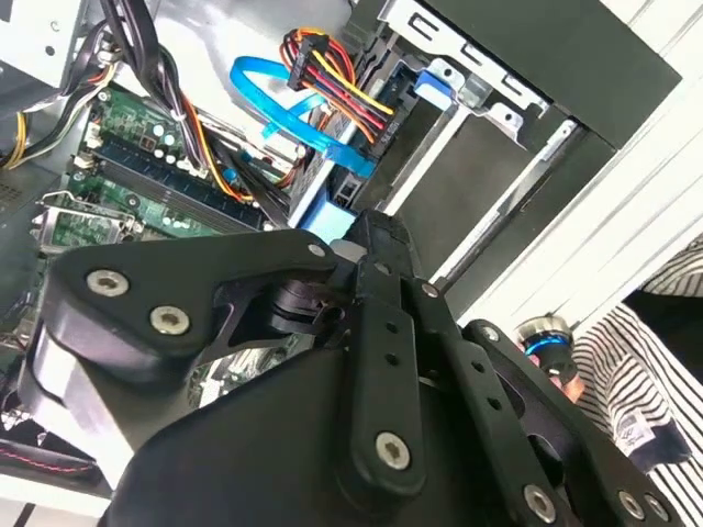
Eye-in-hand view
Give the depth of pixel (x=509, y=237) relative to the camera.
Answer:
214 millimetres
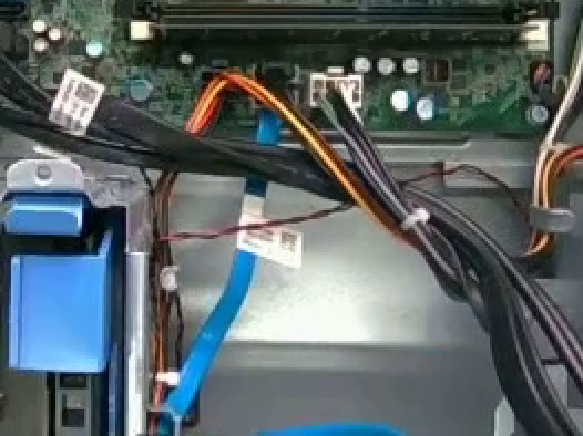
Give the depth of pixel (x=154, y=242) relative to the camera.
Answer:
267 millimetres
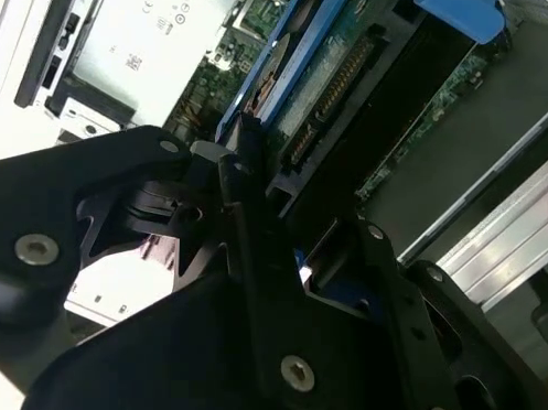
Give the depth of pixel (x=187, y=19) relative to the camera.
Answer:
292 millimetres
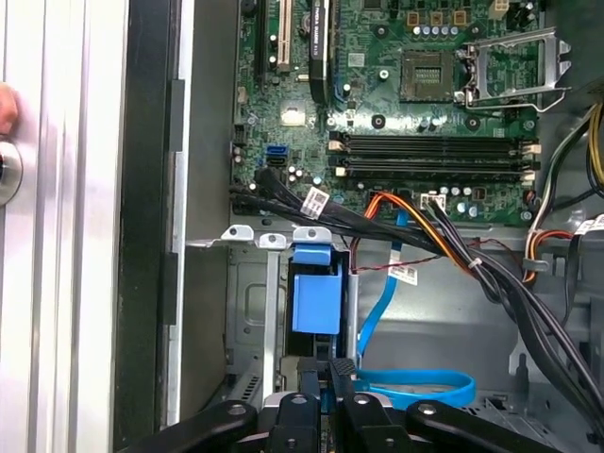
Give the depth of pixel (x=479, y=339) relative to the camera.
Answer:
314 millimetres
